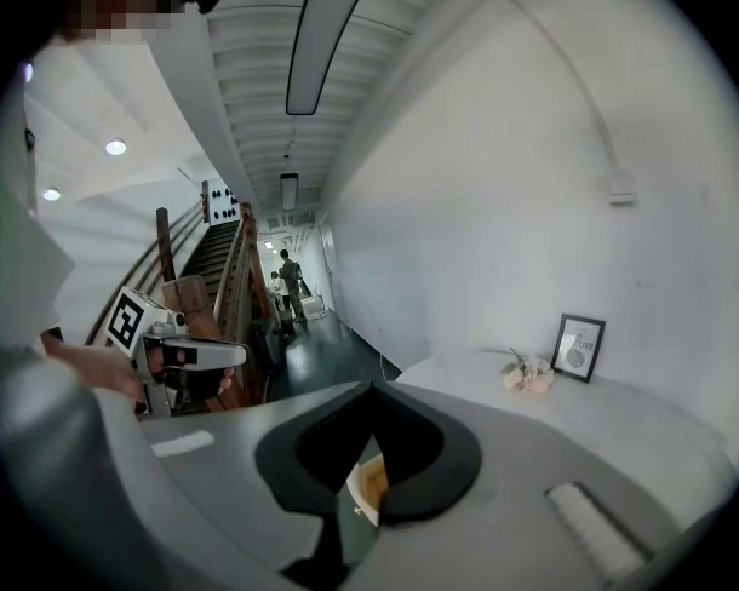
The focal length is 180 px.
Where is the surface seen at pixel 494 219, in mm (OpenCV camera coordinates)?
(509, -307, 620)

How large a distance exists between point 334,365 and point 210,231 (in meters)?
3.914

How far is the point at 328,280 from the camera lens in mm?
3938

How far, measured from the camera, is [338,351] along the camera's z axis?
2.550 m

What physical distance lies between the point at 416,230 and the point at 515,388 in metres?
0.968

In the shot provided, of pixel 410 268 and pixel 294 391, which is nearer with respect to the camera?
pixel 410 268

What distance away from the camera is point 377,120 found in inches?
43.06

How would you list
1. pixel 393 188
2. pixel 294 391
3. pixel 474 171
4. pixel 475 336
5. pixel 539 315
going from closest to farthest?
pixel 539 315
pixel 474 171
pixel 475 336
pixel 393 188
pixel 294 391

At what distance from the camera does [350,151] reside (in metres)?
1.645

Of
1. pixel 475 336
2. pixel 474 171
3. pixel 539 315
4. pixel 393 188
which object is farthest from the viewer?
pixel 393 188

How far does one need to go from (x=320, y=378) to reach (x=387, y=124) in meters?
2.501

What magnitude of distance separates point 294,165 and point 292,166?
0.140 ft

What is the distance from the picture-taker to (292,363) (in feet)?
7.781

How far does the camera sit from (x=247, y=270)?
2064 mm

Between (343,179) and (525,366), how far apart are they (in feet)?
7.833

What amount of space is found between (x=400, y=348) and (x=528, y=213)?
143.2cm

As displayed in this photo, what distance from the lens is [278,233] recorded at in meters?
4.119

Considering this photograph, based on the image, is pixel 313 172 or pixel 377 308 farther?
pixel 313 172

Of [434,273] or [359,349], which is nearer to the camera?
[434,273]

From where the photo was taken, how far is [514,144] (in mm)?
436

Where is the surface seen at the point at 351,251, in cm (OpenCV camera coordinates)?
(-22.4, -56.1, 226.6)

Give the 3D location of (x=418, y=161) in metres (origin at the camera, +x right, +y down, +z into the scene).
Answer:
(0.283, -0.781, 0.898)

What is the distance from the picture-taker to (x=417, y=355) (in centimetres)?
141.4
